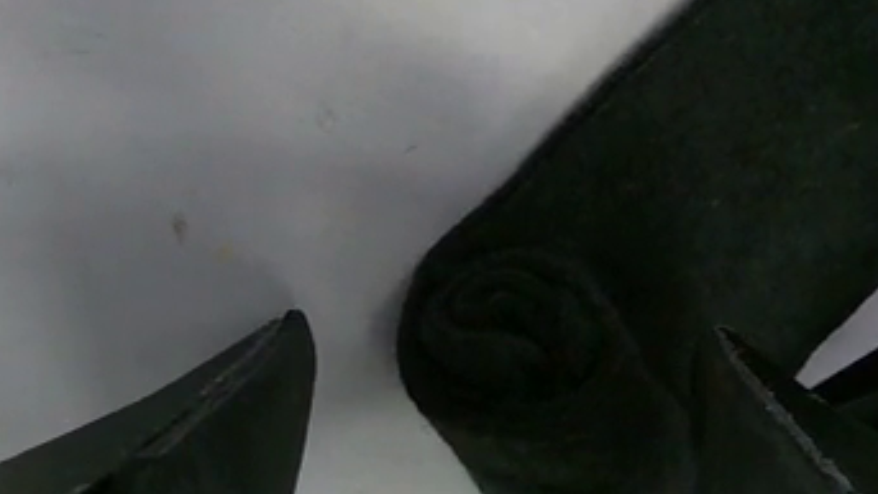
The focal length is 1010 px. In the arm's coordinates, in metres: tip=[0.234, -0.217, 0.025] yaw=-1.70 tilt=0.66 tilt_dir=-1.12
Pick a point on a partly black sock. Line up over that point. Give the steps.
Partly black sock: at (776, 152)
Where the gripper would land: (460, 305)
Offset right in the image ≈ 0.063 m
Offset up in the image ≈ 0.011 m
Image right, in the arm's axes = (cos(yaw), sin(yaw)) = (cos(-1.70), sin(-1.70)) = (-0.129, -0.992)
Image up, in the arm's axes = (-sin(yaw), cos(yaw)) = (0.992, -0.129)
Move = offset right × image right + offset up × image up = 0.063 × (-0.129, -0.992) + 0.011 × (0.992, -0.129) = (0.003, -0.064) m
New position = tip + move = (0.234, -0.217) + (0.003, -0.064) = (0.237, -0.281) m
Length of the move = √(0.003² + (-0.064)²) = 0.064 m
Lined up to begin with (within 0.02 m)? 0.064 ≥ 0.02, so no
